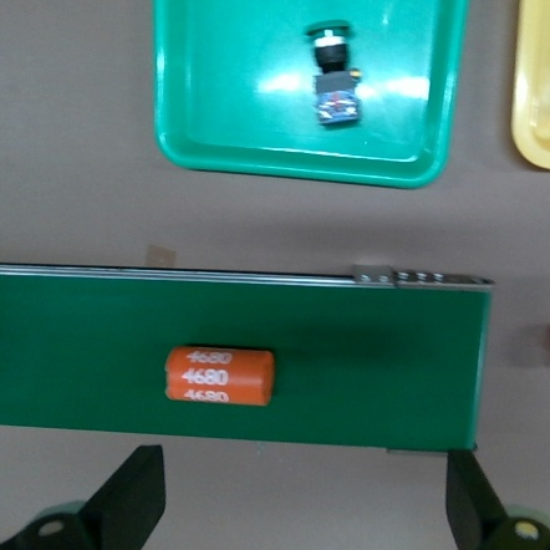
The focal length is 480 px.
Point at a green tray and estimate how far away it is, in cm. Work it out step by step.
Pixel: (237, 66)
Opposite edges: (156, 86), (454, 86)
Apparent size = 454 - 156 = 298 px
Physical size ≈ 25.1 cm
Distance from the camera = focal length * physical size / apparent size = 480 * 25.1 / 298 = 40.4 cm
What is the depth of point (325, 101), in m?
0.397
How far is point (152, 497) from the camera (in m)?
0.140
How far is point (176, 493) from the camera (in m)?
0.547
